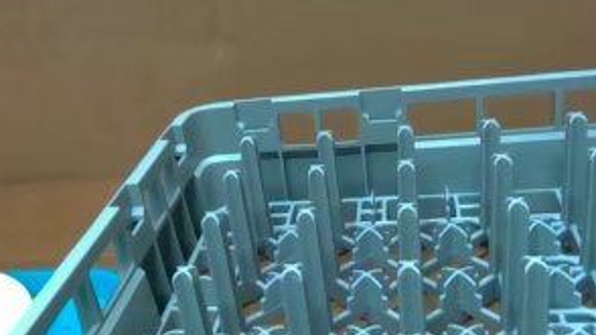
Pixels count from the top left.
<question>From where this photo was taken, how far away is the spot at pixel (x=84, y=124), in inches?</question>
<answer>Roughly 25.4 inches.</answer>
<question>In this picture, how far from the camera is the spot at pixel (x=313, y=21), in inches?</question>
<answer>Close to 22.6 inches.</answer>
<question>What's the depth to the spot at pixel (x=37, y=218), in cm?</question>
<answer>Roughly 59.5 centimetres from the viewpoint.</answer>
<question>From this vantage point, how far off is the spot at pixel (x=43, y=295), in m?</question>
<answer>0.283 metres or so.</answer>
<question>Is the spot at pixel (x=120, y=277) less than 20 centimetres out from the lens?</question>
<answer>No</answer>
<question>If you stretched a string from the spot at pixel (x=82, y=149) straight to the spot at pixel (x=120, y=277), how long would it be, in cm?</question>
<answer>Best guess: 33.3 centimetres.</answer>
